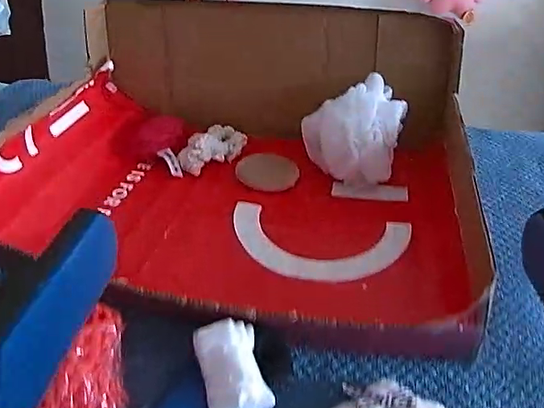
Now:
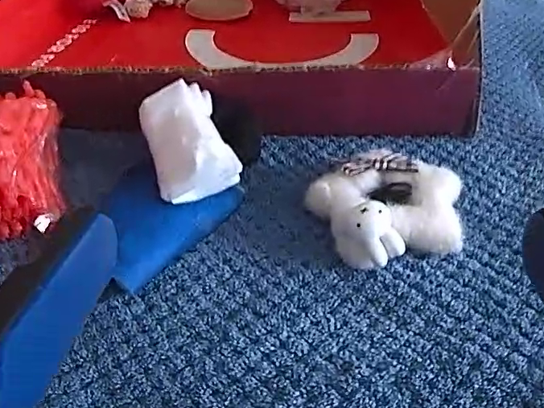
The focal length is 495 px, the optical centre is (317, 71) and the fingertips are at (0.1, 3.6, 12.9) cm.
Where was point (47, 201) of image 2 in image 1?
[116, 404]
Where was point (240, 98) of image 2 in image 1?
[278, 329]
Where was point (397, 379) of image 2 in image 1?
out of view
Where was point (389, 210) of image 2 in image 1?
out of view
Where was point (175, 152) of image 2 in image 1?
[223, 385]
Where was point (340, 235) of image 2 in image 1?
out of view
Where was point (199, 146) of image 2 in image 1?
[242, 386]
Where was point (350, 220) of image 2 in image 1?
out of view
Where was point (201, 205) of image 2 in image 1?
out of view
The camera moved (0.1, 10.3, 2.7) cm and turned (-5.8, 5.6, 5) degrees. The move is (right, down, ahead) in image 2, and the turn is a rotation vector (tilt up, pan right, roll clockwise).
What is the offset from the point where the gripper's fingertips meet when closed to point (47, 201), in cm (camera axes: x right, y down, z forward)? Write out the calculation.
Match in image 1: (116, 404)
Lens distortion: too large to triangulate
Estimated depth ≈ 16.6 cm
Right of the camera ≈ -10.4 cm
Down from the camera ≈ 5.0 cm
Offset = (right, down, depth) − fingertips = (-10.4, 5.0, 16.6) − (0.1, 3.6, 12.9) = (-10.5, 1.4, 3.7) cm
If I closed now, would that point be between the fingertips? no
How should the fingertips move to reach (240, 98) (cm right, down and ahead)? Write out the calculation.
Match in image 1: (278, 329)
Lens distortion: too large to triangulate
Estimated depth ≈ 21.9 cm
Right of the camera = (x − centre x) × depth / focal length = (240 − 317) × 21.9 / 495 = -3.4 cm
Down from the camera = (y − centre y) × depth / focal length = (98 − 71) × 21.9 / 495 = 1.2 cm
Offset = (right, down, depth) − fingertips = (-3.4, 1.2, 21.9) − (0.1, 3.6, 12.9) = (-3.5, -2.4, 9.0) cm
If I closed now, would that point be between the fingertips? no
